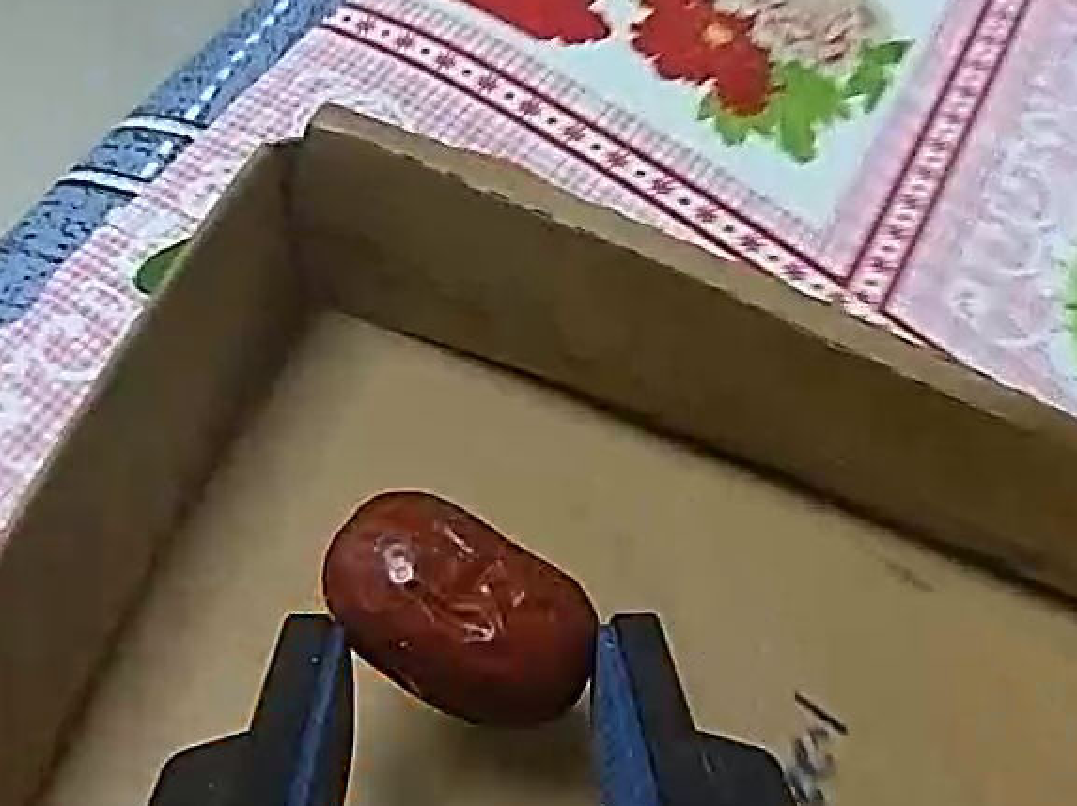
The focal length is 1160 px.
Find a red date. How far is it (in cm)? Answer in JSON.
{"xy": [457, 634], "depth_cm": 11.6}
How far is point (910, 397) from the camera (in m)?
0.15
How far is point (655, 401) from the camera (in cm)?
17.4
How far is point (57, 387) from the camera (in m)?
0.18
